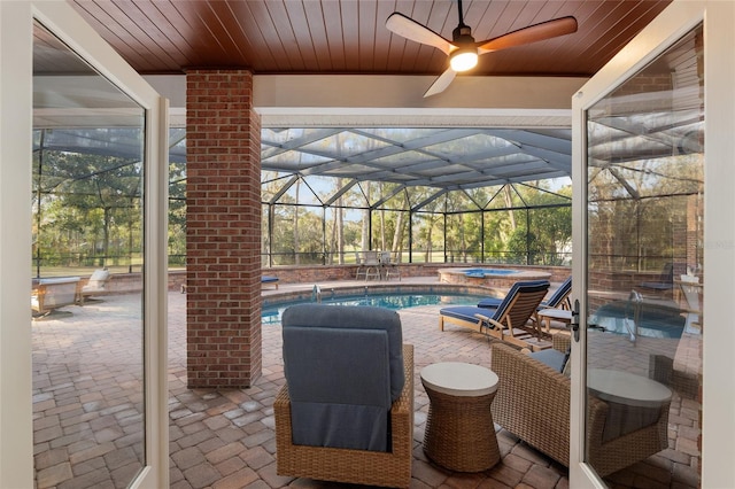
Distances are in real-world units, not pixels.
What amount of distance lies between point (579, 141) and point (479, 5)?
1.34 meters

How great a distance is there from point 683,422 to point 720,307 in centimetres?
56

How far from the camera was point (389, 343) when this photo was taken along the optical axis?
1821 mm

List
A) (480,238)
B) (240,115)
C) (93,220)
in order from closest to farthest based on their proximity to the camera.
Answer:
(93,220) < (240,115) < (480,238)

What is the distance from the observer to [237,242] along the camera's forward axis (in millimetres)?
3473

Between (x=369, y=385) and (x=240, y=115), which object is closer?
(x=369, y=385)

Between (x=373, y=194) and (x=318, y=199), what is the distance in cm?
229

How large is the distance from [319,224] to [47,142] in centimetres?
1111

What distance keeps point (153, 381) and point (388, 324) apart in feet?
4.19

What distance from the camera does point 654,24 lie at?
145 cm

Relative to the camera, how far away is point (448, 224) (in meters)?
14.5

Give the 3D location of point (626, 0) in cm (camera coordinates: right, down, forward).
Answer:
(181, -170, 255)

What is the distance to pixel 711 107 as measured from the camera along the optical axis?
3.70 ft

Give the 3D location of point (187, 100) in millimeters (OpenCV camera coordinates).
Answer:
(-1708, -1370, 3482)

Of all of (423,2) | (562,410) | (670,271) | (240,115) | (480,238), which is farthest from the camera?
(480,238)

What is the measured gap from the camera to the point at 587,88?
196 cm

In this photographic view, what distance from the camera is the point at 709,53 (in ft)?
3.77

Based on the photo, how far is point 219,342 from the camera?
3.48m

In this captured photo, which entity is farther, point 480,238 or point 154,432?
point 480,238

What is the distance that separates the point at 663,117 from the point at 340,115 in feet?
10.4

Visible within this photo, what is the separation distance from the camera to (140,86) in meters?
1.81

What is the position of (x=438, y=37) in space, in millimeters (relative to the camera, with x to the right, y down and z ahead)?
(466, -1369, 2420)

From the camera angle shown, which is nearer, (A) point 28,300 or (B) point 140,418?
(A) point 28,300
